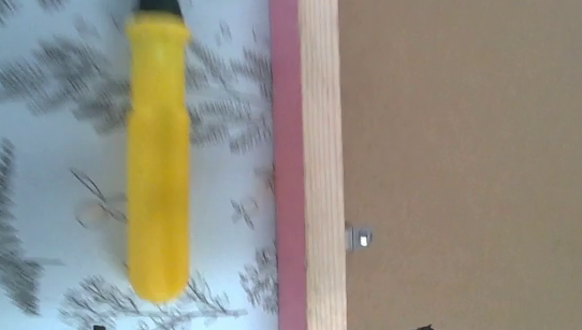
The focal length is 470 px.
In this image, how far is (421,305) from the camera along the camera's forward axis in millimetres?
187

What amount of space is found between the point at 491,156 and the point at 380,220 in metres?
0.064

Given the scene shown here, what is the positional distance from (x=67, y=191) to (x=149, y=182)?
2.7 cm

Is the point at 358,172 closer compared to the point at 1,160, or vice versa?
the point at 1,160

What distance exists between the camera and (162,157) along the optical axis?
0.422 feet

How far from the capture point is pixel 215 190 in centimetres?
15.3

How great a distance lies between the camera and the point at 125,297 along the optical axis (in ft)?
0.452

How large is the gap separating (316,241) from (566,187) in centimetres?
14.5

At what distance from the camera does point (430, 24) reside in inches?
7.60

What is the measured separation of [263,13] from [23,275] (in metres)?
0.114

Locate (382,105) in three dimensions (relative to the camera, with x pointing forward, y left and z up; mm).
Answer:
(181, -34, 22)

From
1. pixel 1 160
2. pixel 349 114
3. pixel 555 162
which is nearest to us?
pixel 1 160

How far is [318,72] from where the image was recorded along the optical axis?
0.499ft

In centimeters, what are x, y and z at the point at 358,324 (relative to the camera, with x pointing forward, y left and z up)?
(17.3, -2.5, -5.9)

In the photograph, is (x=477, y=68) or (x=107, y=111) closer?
(x=107, y=111)

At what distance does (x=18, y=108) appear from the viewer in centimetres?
12.5

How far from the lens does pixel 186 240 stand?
5.28 inches

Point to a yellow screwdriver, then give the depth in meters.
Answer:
[158, 160], 0.128 meters
